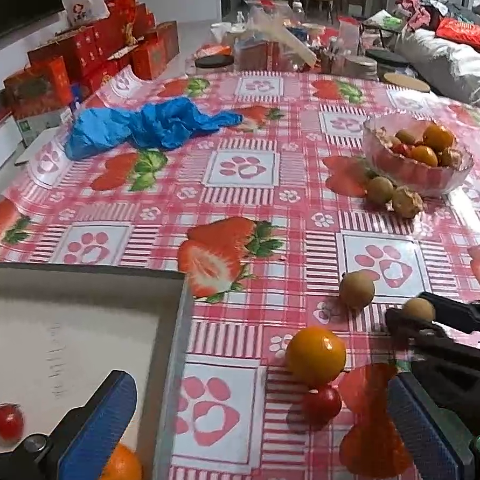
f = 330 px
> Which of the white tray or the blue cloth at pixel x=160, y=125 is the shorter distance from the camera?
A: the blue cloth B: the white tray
B
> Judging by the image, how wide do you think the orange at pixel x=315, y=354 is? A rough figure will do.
34 millimeters
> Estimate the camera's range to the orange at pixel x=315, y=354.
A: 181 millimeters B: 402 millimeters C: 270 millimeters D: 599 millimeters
A
